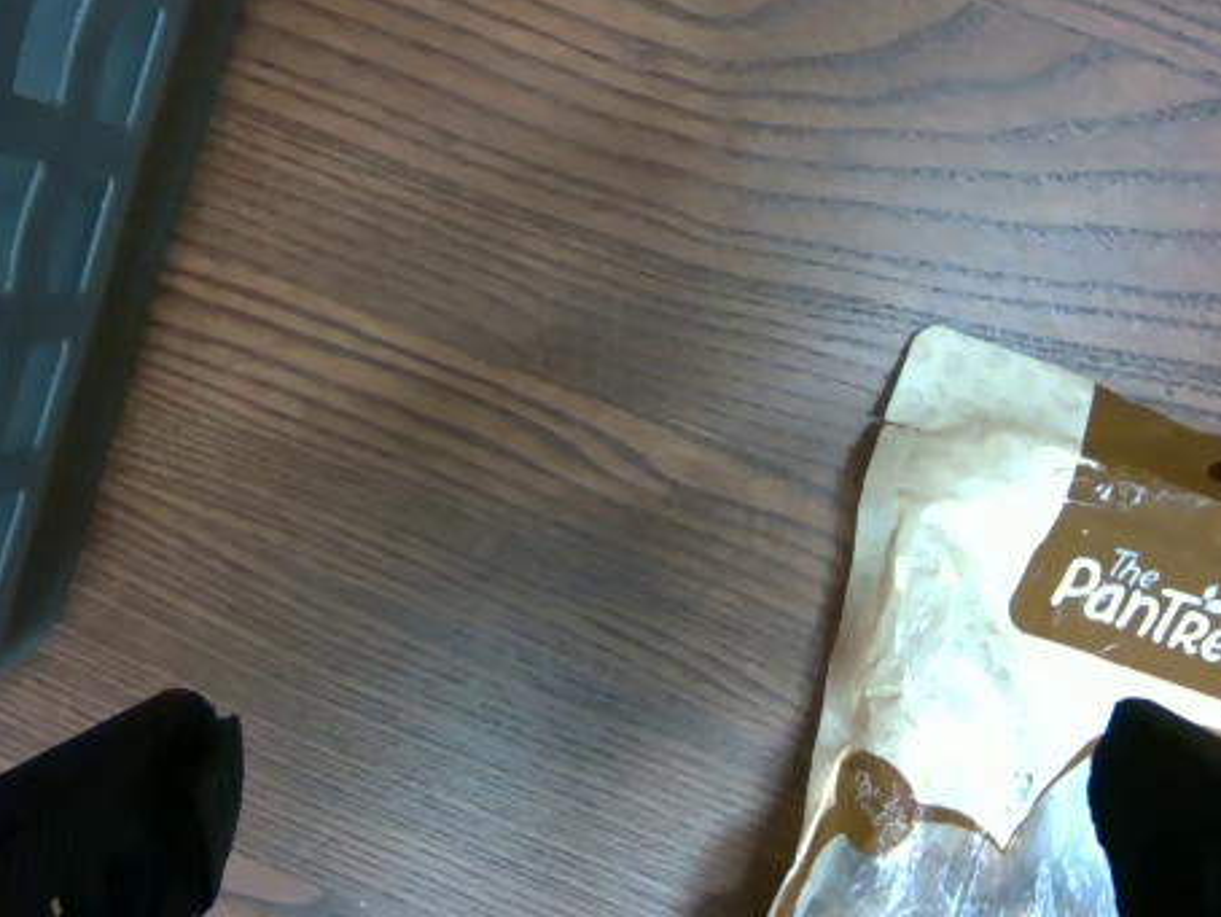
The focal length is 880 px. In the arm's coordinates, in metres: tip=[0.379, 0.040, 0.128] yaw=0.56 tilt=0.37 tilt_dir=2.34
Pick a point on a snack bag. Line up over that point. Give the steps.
Snack bag: at (1179, 595)
Where the gripper would land: (681, 517)
Offset right in the picture ≈ 0.117 m
Offset up in the picture ≈ -0.012 m
Picture right, in the arm's axes = (cos(yaw), sin(yaw)) = (cos(0.56), sin(0.56)) = (0.847, 0.531)
Picture up, in the arm's axes = (-sin(yaw), cos(yaw)) = (-0.531, 0.847)
Move = offset right * picture right + offset up * picture up = 0.117 * (0.847, 0.531) + (-0.012) * (-0.531, 0.847) = (0.105, 0.052) m
Target = tip + move = (0.379, 0.040) + (0.105, 0.052) = (0.484, 0.092) m
Length of the move = sqrt(0.105^2 + 0.052^2) = 0.117 m
Already lined up (within 0.02 m)? 0.117 >= 0.02, so no
